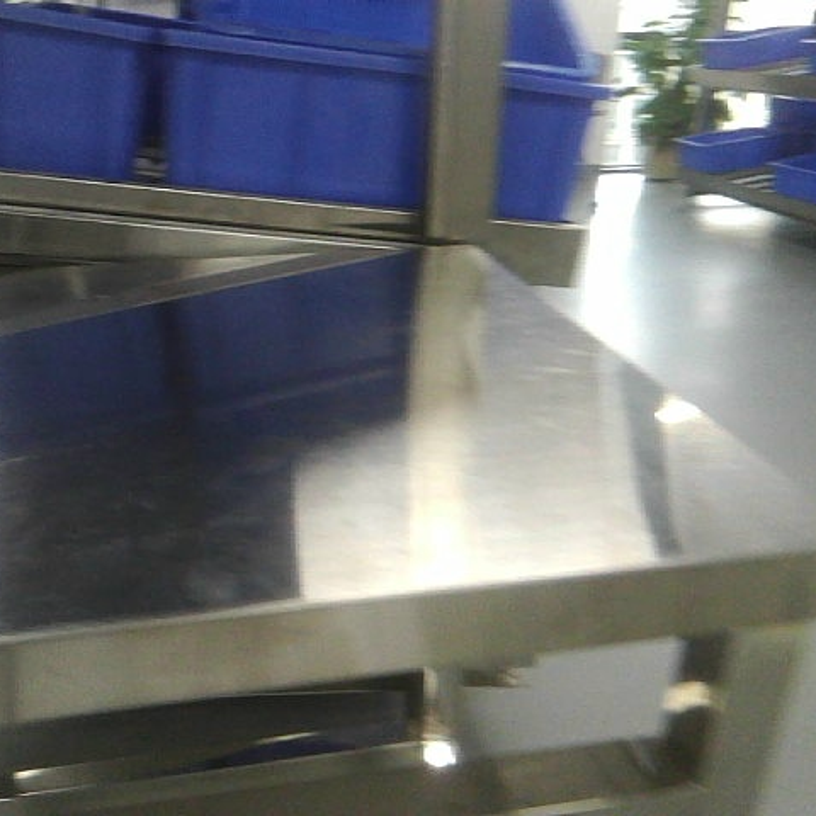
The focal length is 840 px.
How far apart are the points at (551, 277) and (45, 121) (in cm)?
56.5
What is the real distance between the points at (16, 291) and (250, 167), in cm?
26.9
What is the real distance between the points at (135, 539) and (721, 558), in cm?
24.3
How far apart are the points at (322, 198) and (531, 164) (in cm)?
23.9
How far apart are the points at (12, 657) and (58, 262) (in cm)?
57.3
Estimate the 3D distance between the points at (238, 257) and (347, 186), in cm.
15.5
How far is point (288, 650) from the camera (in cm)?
31.7
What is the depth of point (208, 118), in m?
0.852
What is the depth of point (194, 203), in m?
0.855
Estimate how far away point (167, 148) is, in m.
0.867
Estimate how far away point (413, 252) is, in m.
0.875
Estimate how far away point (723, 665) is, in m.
0.385
